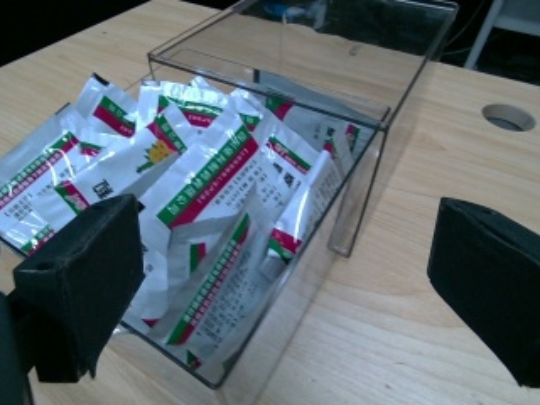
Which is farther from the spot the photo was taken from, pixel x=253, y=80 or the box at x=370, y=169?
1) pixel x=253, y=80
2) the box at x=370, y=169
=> 1
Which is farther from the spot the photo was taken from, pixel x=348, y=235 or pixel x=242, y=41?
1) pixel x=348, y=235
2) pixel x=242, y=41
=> 2
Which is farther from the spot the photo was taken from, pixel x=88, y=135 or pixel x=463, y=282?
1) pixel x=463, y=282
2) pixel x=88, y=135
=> 2
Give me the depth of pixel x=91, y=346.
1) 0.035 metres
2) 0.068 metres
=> 2
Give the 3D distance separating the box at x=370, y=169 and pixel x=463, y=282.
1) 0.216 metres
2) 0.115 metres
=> 2
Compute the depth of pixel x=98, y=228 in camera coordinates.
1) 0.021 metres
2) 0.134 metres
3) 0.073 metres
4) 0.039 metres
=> 3
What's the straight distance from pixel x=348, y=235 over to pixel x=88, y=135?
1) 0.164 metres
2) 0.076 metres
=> 1
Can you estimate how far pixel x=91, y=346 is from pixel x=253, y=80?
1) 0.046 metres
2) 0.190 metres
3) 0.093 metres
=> 2
